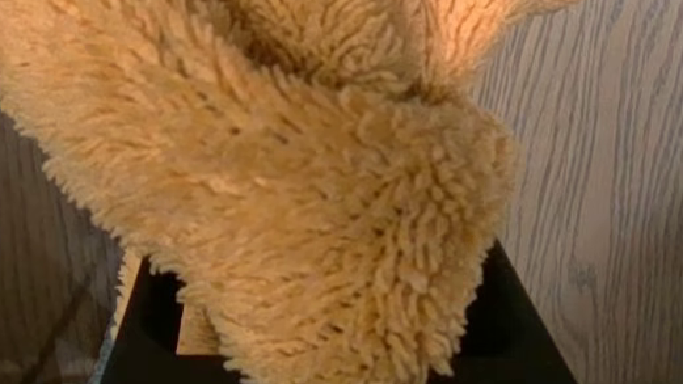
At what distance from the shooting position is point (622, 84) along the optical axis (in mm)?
472

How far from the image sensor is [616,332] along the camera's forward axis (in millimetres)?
560

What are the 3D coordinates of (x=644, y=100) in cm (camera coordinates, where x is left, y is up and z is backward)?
(-16.2, 5.1, -47.8)

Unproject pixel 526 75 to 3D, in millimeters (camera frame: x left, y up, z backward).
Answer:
(-97, 63, -463)

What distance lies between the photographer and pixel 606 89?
47.3 cm

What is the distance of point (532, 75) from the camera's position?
464 millimetres

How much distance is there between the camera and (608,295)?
545mm

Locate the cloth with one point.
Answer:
[181,13]

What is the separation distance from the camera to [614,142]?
0.490m

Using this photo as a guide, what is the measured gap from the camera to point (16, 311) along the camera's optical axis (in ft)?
1.673

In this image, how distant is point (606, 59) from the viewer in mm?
464
